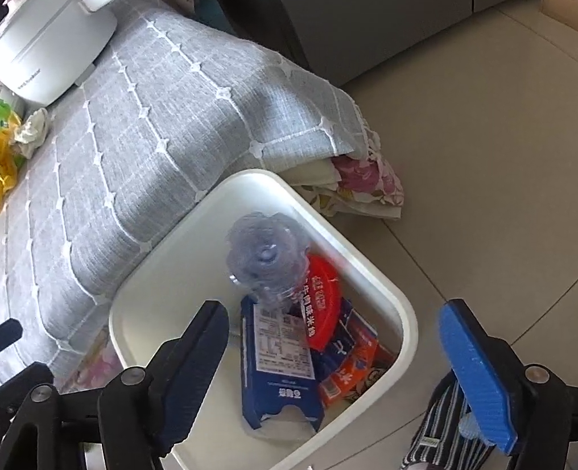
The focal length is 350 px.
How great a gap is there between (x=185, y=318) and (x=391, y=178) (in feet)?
1.043

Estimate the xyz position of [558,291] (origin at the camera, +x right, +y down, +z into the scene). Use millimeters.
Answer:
(383, 89, 392)

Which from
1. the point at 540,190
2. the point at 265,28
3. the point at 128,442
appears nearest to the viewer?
the point at 128,442

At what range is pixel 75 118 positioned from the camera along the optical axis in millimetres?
401

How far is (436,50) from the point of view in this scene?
61.8 cm

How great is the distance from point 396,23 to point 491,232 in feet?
1.330

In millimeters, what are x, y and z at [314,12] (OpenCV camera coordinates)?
(29, -336, 454)

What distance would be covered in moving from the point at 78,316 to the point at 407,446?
42.8 cm

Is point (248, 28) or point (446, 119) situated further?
point (248, 28)

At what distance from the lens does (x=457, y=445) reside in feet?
1.077

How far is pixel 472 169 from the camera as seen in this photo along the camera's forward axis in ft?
1.652

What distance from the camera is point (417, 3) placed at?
0.506m

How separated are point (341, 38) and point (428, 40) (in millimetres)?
266

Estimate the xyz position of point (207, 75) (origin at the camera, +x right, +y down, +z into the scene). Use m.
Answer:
(-0.082, -0.150, 0.307)

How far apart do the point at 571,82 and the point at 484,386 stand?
2.445 feet

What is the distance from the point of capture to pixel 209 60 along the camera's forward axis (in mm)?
316

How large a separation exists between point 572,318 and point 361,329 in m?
0.320

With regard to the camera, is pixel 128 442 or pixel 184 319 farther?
pixel 184 319

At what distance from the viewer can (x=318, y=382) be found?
40.5 centimetres

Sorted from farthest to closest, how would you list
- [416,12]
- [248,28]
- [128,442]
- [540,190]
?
[248,28] → [416,12] → [540,190] → [128,442]

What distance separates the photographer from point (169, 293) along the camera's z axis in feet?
1.139

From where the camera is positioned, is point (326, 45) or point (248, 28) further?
point (248, 28)

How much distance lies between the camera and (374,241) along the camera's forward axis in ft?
1.703
